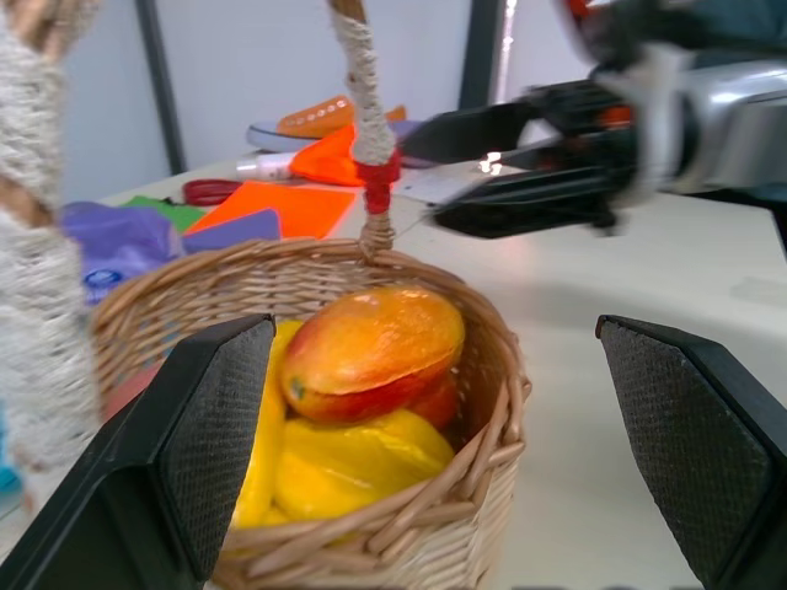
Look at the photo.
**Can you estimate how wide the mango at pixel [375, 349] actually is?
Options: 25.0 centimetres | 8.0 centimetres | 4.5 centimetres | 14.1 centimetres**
8.0 centimetres

